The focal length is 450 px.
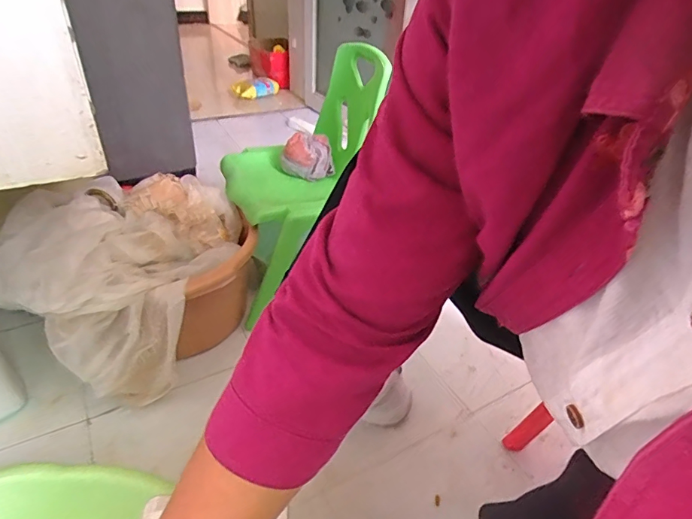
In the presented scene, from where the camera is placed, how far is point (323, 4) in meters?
1.821

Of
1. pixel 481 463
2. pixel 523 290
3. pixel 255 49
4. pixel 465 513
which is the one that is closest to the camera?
pixel 523 290

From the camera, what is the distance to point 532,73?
17.5 centimetres

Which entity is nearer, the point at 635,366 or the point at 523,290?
the point at 635,366

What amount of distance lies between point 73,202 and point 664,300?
86.7 centimetres

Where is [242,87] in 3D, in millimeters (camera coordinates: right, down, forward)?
(-464, -776, 2052)

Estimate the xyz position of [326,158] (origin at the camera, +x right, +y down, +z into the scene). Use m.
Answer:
(-0.042, -0.227, 1.014)

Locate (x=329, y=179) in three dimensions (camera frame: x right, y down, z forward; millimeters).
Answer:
(-35, -179, 1010)

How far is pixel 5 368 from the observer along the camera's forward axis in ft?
2.478

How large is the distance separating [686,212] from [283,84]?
2.247 meters

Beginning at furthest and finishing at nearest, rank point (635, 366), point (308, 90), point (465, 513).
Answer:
point (308, 90), point (465, 513), point (635, 366)

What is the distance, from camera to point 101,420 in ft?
2.577

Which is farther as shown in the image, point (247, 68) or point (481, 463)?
point (247, 68)

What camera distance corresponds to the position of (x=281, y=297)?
0.317m

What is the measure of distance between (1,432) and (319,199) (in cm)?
66.2

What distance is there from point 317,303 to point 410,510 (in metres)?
0.529

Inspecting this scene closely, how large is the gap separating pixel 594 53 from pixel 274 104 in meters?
2.129

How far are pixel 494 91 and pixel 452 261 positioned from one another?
11.3 cm

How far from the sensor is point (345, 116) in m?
1.043

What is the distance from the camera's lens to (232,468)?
0.984 feet

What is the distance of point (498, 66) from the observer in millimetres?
182

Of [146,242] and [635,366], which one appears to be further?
[146,242]

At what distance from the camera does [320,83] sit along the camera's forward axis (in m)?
2.034
